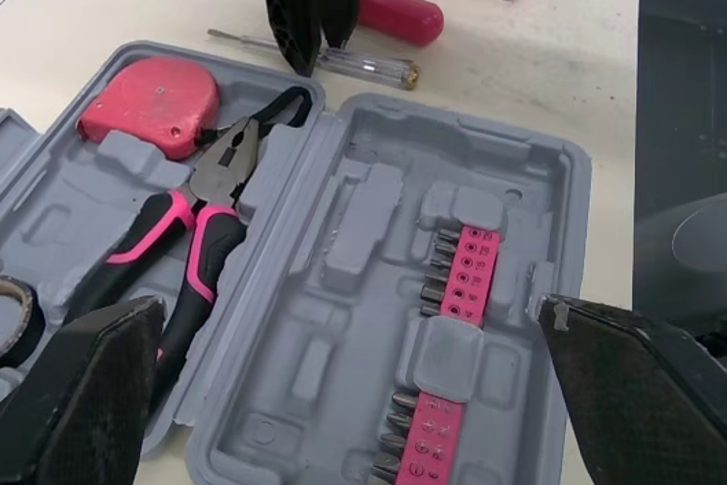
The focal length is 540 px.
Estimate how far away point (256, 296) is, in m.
0.213
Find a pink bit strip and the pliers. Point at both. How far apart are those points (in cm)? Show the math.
Pink bit strip: at (432, 444), depth ≈ 18.5 cm
Pliers: at (199, 205), depth ≈ 24.6 cm
Offset across the image ≈ 12.7 cm
Depth offset = 24.6 − 18.5 = 6.1 cm
Distance = √(offset across the image² + depth offset²) = √(12.7² + 6.1²) = 14.1 cm
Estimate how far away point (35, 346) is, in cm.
21.6
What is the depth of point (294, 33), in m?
0.273
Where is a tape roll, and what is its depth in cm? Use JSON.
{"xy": [7, 355], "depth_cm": 20.6}
